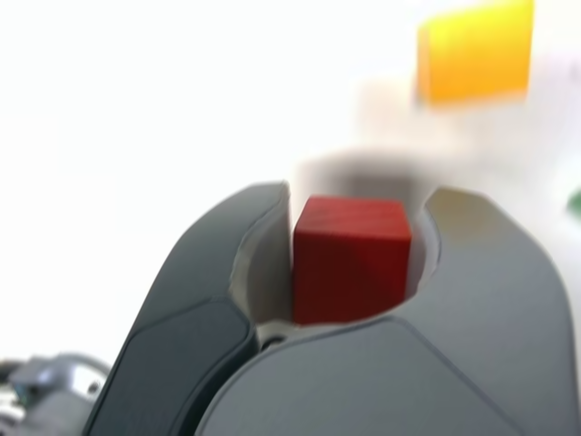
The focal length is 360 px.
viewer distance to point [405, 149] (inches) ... 8.3
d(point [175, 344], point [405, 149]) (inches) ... 7.2
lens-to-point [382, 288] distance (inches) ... 4.4
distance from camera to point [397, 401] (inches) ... 2.0
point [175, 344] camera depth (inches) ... 2.6
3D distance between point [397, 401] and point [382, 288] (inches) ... 2.5
